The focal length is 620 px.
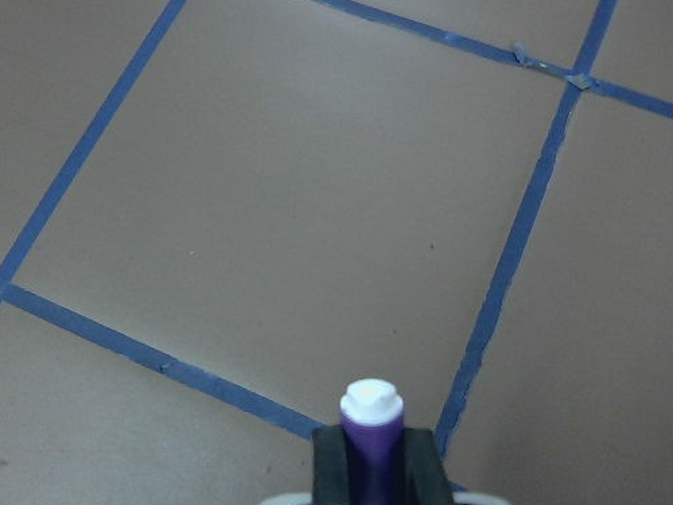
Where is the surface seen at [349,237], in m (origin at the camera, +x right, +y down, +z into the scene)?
(0.007, -0.008, 0.335)

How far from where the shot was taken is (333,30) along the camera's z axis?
38.0 centimetres

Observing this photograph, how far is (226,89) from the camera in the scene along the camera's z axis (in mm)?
369

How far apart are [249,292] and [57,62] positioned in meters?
0.194

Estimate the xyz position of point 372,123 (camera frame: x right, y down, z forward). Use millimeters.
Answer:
(20, -74, 358)

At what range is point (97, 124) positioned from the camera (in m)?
0.363

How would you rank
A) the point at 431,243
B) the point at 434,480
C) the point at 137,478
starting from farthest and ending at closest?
1. the point at 431,243
2. the point at 137,478
3. the point at 434,480

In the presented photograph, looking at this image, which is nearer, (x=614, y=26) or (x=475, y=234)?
(x=475, y=234)

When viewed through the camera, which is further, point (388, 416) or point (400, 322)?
point (400, 322)

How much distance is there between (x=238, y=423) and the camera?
0.305 m

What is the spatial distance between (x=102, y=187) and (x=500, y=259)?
222 mm

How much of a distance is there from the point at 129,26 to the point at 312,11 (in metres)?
0.115

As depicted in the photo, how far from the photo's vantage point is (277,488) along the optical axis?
0.294 m

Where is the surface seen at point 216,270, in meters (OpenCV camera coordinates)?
(-0.064, 0.009, 0.331)

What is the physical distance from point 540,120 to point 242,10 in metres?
0.193

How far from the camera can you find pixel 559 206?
0.337 meters

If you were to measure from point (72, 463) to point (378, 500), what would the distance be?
23.0 cm

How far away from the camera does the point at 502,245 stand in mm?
331

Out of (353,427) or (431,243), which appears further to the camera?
(431,243)

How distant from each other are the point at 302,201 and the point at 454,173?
0.085 m

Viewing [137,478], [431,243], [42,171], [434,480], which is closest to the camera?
[434,480]

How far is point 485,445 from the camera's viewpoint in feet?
0.977

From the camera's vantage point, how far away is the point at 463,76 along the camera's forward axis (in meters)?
0.366
